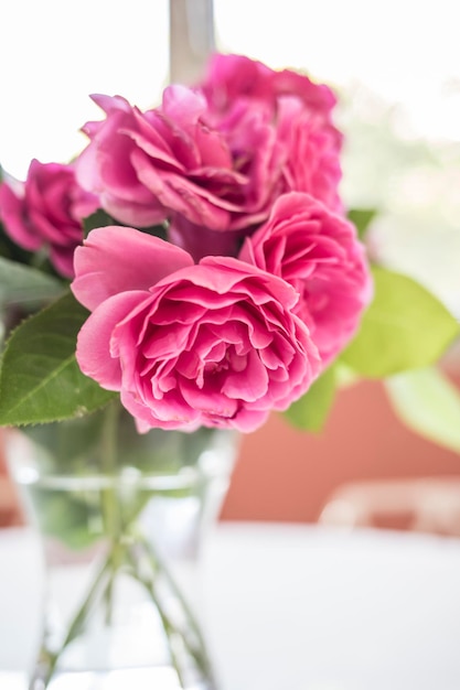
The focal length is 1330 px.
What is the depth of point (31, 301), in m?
0.535
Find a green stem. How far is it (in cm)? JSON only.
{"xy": [186, 612], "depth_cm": 58.4}
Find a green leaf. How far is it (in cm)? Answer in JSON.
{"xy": [314, 403], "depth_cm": 58.1}
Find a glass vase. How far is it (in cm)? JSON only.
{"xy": [121, 549], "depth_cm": 57.9}
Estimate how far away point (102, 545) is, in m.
0.590
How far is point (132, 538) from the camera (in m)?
0.582
